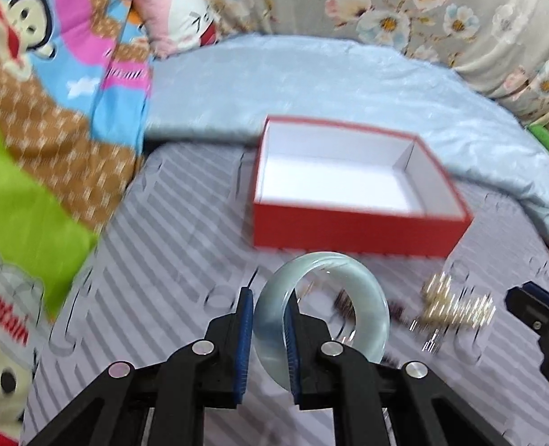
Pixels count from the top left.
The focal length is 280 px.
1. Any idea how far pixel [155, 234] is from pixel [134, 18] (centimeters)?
76.9 centimeters.
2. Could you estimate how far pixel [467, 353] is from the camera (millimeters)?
200 millimeters.
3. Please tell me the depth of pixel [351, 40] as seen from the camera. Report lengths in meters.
0.917 meters.
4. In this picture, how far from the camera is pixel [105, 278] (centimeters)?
23.2 centimeters.
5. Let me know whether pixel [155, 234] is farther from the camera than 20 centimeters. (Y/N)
Y.
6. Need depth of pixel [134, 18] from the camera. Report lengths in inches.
23.2 inches.
